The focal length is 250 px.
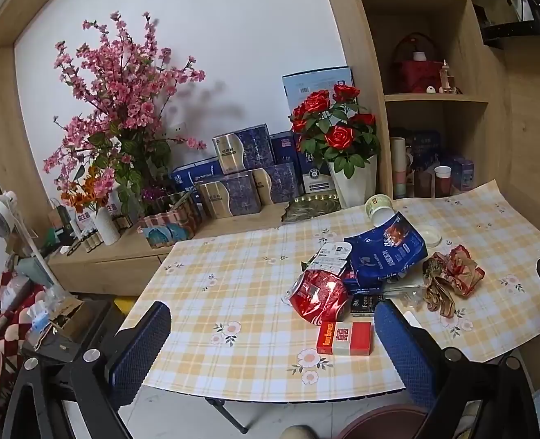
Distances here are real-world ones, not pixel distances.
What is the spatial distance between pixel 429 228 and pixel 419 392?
668mm

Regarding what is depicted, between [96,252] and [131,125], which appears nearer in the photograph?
[131,125]

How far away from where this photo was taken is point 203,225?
3.417 feet

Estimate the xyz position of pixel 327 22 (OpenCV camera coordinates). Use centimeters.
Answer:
(23.2, -81.2, 78.4)

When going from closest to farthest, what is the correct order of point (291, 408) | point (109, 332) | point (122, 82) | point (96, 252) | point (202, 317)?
point (202, 317) < point (291, 408) < point (122, 82) < point (109, 332) < point (96, 252)

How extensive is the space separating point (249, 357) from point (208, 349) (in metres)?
0.090

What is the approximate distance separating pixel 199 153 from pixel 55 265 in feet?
3.939

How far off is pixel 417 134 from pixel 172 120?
1114 mm

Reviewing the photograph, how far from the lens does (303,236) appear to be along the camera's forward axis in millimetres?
734

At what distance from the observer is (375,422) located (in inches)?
14.64

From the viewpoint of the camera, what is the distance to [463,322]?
1.088ft

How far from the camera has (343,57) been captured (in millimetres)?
851

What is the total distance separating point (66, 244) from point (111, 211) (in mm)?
502

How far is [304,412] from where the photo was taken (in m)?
0.668

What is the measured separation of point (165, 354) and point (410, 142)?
1.049m

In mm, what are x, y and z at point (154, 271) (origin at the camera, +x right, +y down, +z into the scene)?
(-502, 223, 1001)

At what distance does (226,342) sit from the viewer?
445 millimetres

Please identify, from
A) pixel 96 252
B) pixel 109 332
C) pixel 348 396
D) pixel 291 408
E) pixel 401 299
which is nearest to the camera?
pixel 348 396

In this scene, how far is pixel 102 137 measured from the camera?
0.881 metres

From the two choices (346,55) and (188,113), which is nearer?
(346,55)

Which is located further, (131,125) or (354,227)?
(131,125)

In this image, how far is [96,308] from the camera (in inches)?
37.39

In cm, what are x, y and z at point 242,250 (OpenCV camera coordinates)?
(-8.2, 9.0, 74.3)
